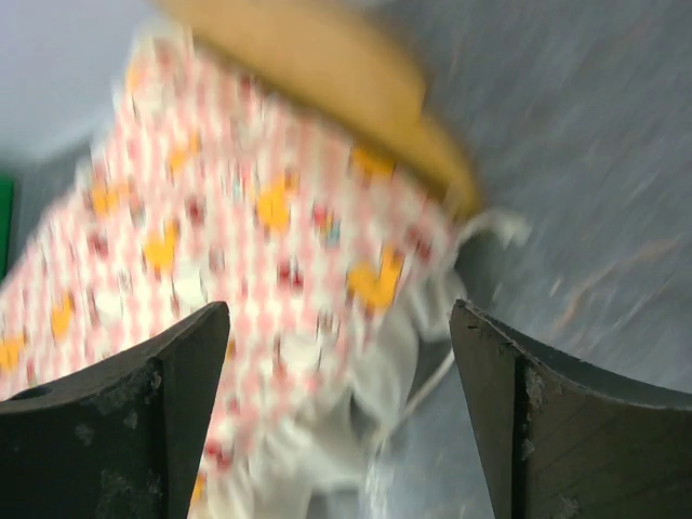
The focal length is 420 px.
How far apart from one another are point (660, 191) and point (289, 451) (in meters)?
0.359

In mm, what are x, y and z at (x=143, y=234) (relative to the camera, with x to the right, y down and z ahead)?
(-182, -24, 381)

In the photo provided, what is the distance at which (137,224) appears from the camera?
0.387 meters

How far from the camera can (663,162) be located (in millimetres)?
347

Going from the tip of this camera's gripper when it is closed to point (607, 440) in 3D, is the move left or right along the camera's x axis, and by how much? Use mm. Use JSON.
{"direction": "right", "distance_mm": 42}

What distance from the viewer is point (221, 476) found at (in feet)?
1.013

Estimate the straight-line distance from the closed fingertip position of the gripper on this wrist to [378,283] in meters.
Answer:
0.136

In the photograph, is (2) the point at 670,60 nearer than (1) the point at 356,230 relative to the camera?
No

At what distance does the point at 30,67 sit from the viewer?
0.559m

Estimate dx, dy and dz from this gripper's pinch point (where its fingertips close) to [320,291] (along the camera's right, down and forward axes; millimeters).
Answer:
(-14, 3, 140)

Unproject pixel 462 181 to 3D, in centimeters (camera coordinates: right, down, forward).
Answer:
(8.2, -5.5, 29.4)

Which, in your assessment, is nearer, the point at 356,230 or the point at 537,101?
the point at 356,230

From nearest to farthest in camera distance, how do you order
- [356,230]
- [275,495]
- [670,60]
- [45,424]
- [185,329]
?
[45,424] → [185,329] → [356,230] → [275,495] → [670,60]

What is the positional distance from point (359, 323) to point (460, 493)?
186 mm

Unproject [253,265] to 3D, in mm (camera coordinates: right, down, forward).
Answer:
(-69, 4, 325)

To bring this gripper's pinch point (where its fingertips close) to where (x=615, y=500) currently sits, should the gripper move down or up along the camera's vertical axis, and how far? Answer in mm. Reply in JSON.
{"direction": "down", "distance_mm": 19}

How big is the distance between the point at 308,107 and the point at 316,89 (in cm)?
1.7

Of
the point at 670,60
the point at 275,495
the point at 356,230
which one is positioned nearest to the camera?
the point at 356,230

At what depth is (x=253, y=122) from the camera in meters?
0.372

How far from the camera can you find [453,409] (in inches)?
14.50

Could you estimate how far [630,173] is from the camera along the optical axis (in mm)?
355

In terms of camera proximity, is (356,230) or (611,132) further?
(611,132)

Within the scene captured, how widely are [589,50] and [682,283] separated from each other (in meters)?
0.228

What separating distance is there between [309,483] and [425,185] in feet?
0.821

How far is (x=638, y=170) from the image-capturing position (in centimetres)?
35.3

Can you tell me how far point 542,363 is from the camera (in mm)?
90

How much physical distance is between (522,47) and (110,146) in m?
0.433
